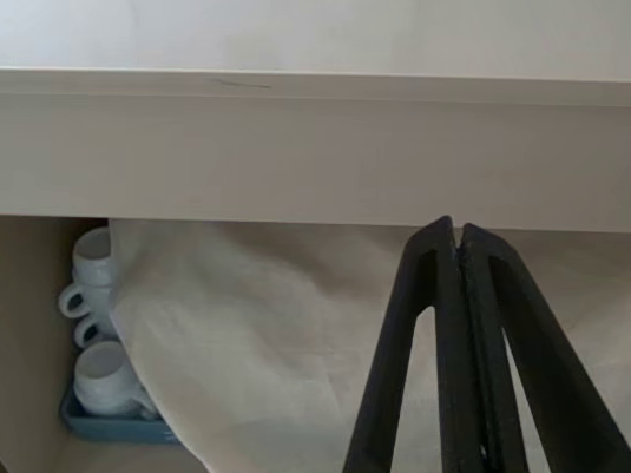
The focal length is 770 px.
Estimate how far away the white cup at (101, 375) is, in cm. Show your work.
Actual size ≈ 7.7 cm
Edge pixels: (87, 349), (123, 416)
Size in pixels = √((123 − 87)² + (416 − 349)²) = 76 px
Depth = focal length × actual size ÷ size in pixels = 770 × 7.7 ÷ 76 = 78.0 cm
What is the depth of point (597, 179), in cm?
41.9
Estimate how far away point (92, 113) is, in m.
0.41
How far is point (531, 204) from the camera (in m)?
0.44
